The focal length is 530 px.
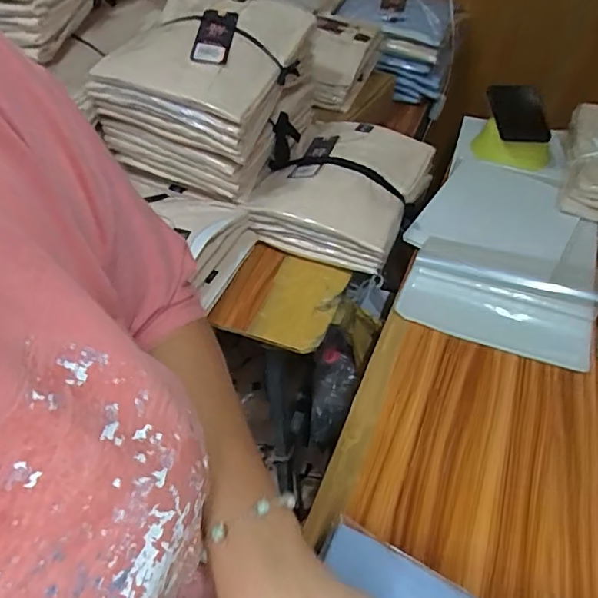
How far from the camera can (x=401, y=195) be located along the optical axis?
77.7 cm

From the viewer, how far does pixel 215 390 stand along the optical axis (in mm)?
335

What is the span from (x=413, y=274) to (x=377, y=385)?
188 millimetres

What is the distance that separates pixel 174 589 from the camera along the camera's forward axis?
0.242 metres

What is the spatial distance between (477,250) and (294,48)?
36.0 centimetres

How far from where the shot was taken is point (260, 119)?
2.247 ft

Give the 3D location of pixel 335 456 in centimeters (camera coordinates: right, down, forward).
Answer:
(3.8, 16.4, 54.9)

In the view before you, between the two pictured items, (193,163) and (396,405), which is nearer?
(396,405)

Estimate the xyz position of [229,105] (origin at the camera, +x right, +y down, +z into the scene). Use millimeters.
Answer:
(-80, -223, 611)

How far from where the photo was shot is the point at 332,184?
734 mm

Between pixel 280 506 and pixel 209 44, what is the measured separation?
23.01 inches

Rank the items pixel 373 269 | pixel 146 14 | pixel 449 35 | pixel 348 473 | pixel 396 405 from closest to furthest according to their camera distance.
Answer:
pixel 348 473
pixel 396 405
pixel 373 269
pixel 146 14
pixel 449 35

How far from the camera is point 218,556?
0.270 meters

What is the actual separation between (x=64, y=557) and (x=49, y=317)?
8.5 cm

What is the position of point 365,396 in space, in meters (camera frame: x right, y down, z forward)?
(0.076, 0.111, 0.603)

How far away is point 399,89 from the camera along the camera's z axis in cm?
106.7

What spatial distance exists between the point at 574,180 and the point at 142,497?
816 millimetres

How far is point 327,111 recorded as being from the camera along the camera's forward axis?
0.897 metres

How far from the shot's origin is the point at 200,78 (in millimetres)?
635

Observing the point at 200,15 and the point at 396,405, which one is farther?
the point at 200,15

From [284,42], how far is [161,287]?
485 mm

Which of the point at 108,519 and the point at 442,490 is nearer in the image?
the point at 108,519

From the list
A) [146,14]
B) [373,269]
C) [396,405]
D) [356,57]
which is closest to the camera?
[396,405]
